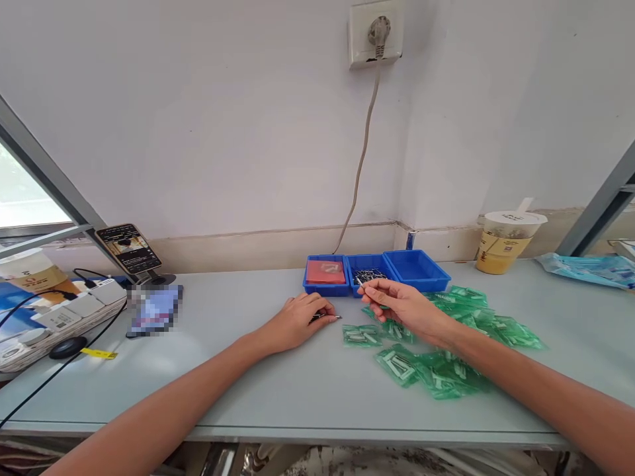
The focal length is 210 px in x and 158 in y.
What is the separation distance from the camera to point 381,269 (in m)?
0.533

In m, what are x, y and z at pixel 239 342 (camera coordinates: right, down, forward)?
(-0.119, 0.211, 0.307)

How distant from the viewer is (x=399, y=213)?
1.907 feet

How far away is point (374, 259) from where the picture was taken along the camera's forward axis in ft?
1.818

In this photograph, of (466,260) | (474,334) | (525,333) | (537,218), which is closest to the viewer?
(474,334)

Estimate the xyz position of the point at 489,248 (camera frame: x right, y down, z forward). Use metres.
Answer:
(0.372, 0.031, 0.472)

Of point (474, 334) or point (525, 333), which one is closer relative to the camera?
point (474, 334)

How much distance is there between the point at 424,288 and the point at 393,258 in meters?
0.128

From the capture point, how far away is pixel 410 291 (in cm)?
32.9

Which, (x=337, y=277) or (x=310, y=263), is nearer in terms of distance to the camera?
(x=337, y=277)

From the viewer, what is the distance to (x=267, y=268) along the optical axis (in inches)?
26.85

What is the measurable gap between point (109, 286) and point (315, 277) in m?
0.465

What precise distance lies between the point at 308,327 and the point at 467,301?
1.012 feet

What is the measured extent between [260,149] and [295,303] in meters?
0.556

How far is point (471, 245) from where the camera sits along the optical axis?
0.543 metres

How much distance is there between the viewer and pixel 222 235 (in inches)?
24.77

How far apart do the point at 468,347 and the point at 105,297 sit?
69.1cm

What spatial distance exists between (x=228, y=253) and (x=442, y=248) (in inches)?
24.34

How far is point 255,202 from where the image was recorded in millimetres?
602

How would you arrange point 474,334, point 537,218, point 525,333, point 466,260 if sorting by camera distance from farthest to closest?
point 466,260, point 537,218, point 525,333, point 474,334

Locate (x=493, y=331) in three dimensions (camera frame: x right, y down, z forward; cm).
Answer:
(27.6, 19.5, 33.9)

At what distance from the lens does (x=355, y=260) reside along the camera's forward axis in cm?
55.4
